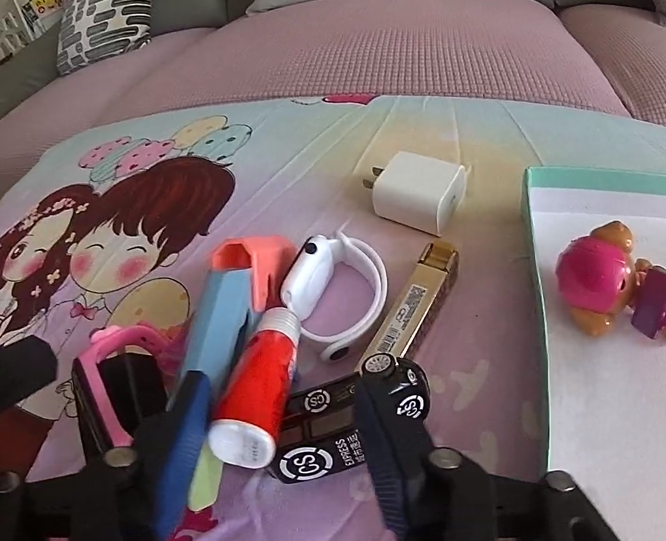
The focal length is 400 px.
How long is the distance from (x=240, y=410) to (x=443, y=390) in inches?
3.68

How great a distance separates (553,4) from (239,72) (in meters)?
0.704

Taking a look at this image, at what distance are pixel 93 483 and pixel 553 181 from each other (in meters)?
0.231

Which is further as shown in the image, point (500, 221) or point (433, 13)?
point (433, 13)

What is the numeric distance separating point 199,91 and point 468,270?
1.426ft

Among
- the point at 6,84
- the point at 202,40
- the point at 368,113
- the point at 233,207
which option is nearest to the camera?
the point at 233,207

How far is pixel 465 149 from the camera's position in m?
0.260

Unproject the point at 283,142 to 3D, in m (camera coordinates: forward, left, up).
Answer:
(0.308, 0.037, 0.103)

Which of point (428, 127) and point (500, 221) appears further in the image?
point (428, 127)

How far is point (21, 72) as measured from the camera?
0.953 metres

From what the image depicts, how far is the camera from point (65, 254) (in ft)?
0.898

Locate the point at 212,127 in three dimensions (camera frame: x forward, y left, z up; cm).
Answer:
(35.8, 11.3, 13.9)

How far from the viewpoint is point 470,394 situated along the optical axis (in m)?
0.160

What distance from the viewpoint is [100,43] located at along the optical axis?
2.655 ft

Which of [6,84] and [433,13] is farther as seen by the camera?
[6,84]

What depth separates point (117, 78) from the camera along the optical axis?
69.1cm

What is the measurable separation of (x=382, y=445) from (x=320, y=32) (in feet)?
1.852

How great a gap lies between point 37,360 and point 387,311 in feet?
0.497

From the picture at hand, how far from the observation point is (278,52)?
0.488 metres

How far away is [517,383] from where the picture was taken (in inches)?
6.21

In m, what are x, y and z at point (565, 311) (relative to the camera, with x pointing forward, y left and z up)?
(0.169, -0.112, -0.019)

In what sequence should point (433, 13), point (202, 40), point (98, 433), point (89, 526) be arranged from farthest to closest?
point (202, 40) → point (433, 13) → point (98, 433) → point (89, 526)

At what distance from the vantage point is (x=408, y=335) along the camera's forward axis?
165mm
